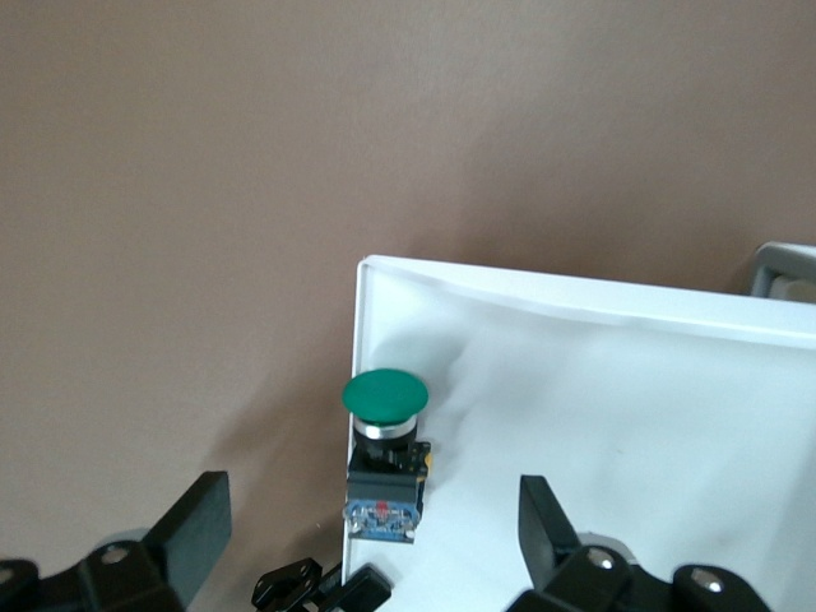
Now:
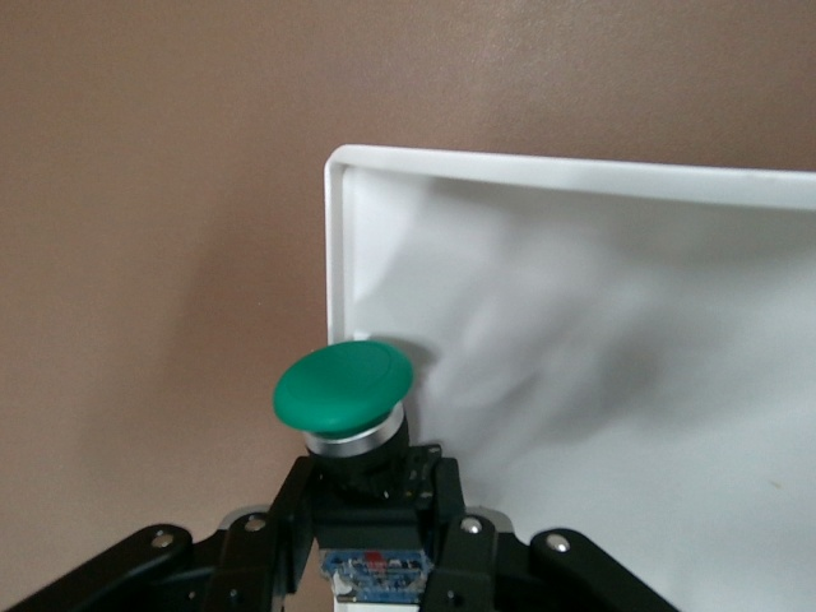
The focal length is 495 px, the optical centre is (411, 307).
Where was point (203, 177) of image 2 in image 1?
[235, 251]
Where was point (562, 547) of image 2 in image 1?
on the gripper
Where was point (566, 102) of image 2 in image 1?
[488, 212]
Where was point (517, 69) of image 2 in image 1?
[456, 191]
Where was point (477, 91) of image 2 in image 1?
[431, 202]
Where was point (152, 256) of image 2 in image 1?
[191, 306]
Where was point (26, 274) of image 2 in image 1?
[83, 318]
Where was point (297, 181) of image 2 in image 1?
[306, 256]
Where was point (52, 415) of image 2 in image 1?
[95, 427]
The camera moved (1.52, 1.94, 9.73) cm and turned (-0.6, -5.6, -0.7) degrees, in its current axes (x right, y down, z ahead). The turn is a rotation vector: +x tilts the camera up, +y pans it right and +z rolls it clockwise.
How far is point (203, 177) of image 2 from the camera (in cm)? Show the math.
In image 1: (235, 251)
Lens distortion: small
With the camera's turn undone = (235, 251) rotated by (0.6, 5.6, 0.7) degrees = (288, 246)
Parallax in x = 288 − 203 = 85 px
Pixels from centre = 288 − 411 = -123 px
Depth = (focal length × move right − pixels from centre × move ahead) / parallax = (495 × 1.52 − (-123) × 9.73) / 85 = (752.4 − (-1196.79)) / 85 = 1949.19 / 85 = 22.9 cm
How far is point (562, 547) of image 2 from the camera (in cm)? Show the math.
In image 1: it moves with the camera, so can't triangulate
Estimated depth ≈ 10.5 cm
